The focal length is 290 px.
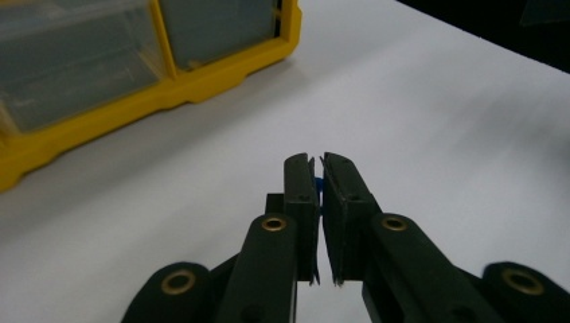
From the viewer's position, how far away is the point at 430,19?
40.4 centimetres

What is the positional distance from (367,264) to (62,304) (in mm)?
170

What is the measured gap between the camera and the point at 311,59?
0.32 m

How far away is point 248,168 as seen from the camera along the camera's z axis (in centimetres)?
22.3

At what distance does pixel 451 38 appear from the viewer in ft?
1.23

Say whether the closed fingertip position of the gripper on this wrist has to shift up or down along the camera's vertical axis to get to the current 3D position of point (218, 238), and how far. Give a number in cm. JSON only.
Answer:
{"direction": "down", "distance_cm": 4.2}

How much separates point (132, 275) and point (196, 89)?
153 mm

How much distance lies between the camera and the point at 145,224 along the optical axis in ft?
0.62

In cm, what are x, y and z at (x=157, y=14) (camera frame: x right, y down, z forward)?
(-8.8, -10.1, 19.9)

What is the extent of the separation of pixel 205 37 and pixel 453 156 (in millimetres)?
232

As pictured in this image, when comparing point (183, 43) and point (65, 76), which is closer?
point (65, 76)

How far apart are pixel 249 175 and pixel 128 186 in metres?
0.09

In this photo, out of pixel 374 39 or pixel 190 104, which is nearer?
pixel 190 104

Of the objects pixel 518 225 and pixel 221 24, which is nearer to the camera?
pixel 518 225

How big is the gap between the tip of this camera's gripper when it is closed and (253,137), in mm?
137

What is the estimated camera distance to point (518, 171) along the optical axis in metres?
0.24

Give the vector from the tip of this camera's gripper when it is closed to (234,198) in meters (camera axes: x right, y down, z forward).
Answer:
(-0.045, 0.018, 0.092)

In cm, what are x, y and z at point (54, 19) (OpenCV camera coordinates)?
(-12.6, -7.7, 15.8)

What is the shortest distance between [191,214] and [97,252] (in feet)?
0.19

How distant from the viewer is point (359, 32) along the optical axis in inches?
14.44

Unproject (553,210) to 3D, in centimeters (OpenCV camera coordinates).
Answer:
(20.0, 3.6, 21.6)

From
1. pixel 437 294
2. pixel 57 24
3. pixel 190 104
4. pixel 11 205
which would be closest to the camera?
pixel 437 294

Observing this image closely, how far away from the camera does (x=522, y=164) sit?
9.57 inches

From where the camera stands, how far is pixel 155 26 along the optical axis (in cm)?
20.7

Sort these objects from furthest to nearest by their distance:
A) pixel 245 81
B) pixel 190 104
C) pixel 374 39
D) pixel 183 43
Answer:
pixel 374 39 > pixel 245 81 > pixel 190 104 > pixel 183 43

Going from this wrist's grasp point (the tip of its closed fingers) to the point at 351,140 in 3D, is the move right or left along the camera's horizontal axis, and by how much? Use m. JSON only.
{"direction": "right", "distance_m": 0.047}

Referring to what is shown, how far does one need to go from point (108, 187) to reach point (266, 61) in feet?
0.59
